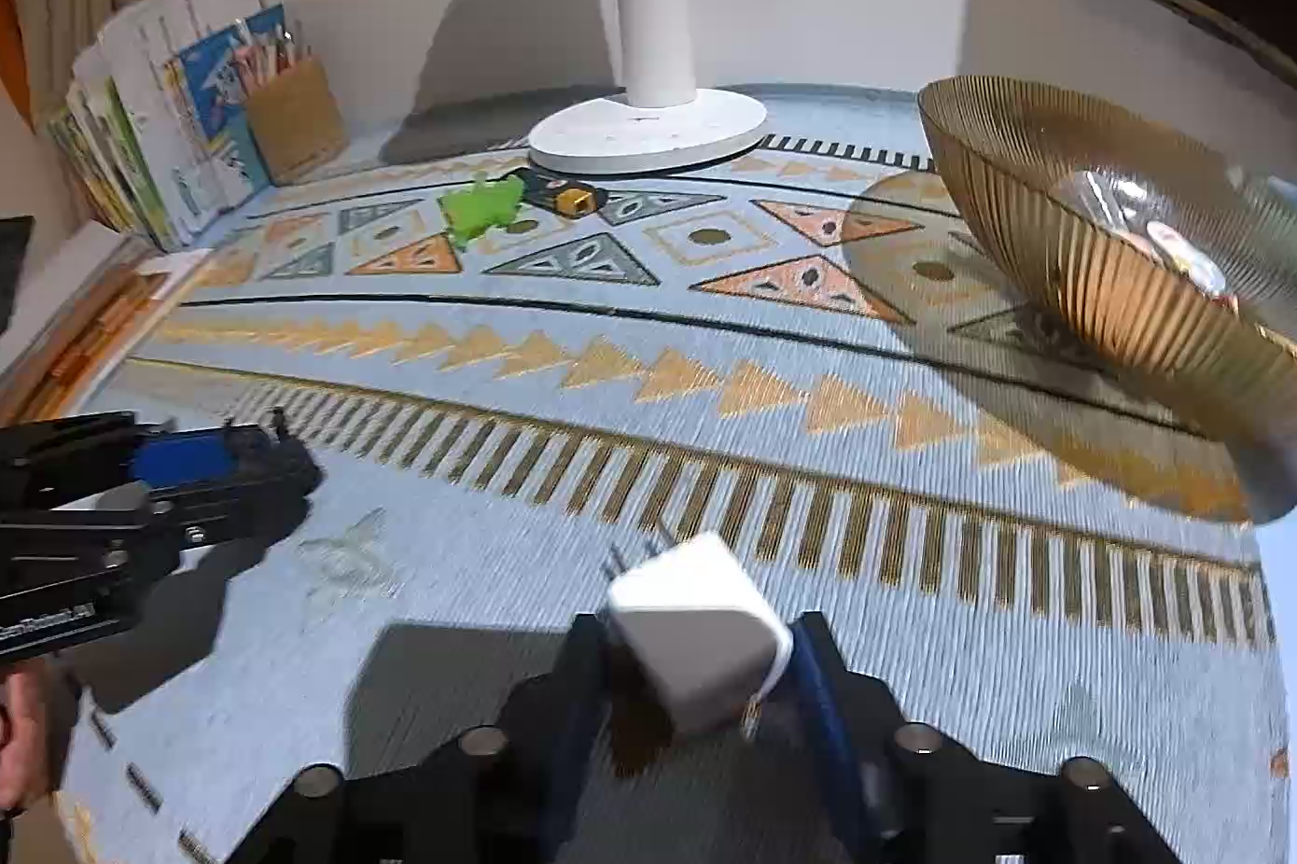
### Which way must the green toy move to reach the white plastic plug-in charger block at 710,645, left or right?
Right

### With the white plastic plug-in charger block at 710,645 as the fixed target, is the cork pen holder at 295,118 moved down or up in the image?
Down

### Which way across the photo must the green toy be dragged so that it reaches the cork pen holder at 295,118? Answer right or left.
Left

